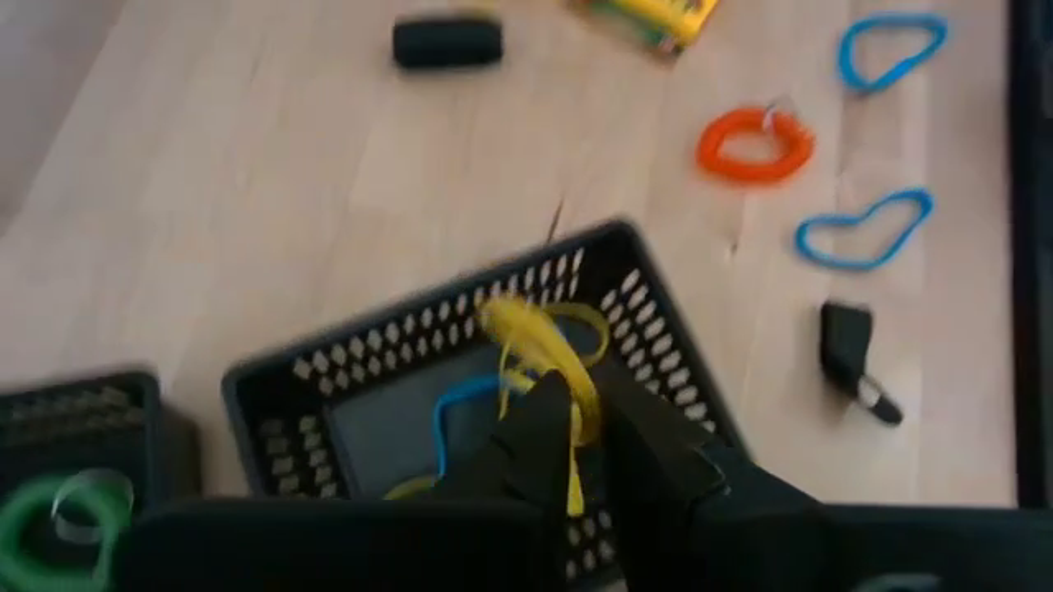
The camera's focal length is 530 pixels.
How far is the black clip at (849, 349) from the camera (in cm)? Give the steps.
Physical size: about 4.9 cm
Endpoints: (835, 303), (867, 408)
Size in the image = sqrt((867 - 835)^2 + (408 - 303)^2) = 110 px
Distance = focal length * physical size / size in the image = 530 * 4.9 / 110 = 23.6 cm
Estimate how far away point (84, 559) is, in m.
0.20
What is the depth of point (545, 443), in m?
0.07
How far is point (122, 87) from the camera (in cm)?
25.8
